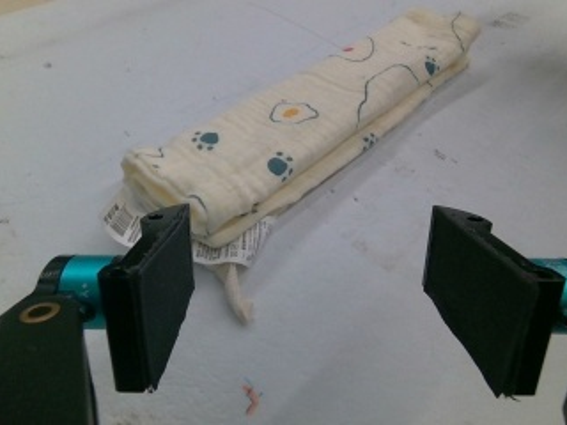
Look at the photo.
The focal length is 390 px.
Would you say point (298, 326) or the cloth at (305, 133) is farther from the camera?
The cloth at (305, 133)
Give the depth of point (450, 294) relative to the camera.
9.2 cm
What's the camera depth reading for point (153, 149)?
19.3 cm
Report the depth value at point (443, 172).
24.5 cm
